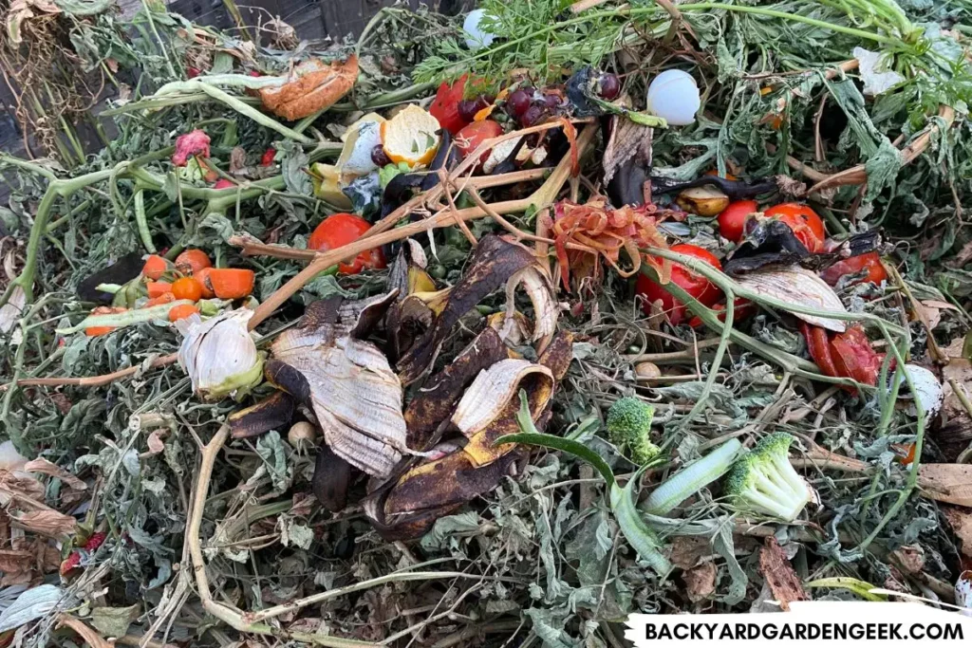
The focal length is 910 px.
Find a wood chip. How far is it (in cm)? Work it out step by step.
Location: (779, 574)
Edges: (766, 538), (793, 601)
Apparent size = √((793 - 766)² + (601 - 538)²) = 69 px
True size ≈ 3.9 cm
Depth = focal length · true size / apparent size = 910 · 3.9 / 69 = 51.4 cm
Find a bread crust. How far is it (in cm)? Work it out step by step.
Location: (311, 88)
Edges: (266, 108), (357, 67)
Apparent size = √((357 - 266)² + (108 - 67)²) = 100 px
True size ≈ 8.6 cm
Depth = focal length · true size / apparent size = 910 · 8.6 / 100 = 78.3 cm
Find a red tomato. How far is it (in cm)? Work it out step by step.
Location: (682, 283)
Edges: (642, 307), (719, 262)
Apparent size = √((719 - 642)² + (307 - 262)²) = 89 px
True size ≈ 6.3 cm
Depth = focal length · true size / apparent size = 910 · 6.3 / 89 = 64.4 cm
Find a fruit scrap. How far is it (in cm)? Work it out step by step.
Location: (604, 238)
Edges: (548, 229), (666, 244)
Apparent size = √((666 - 548)² + (244 - 229)²) = 119 px
True size ≈ 8.1 cm
Depth = focal length · true size / apparent size = 910 · 8.1 / 119 = 61.9 cm
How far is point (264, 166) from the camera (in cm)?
79.5
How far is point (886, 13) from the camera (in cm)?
67.9
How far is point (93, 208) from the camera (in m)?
0.855
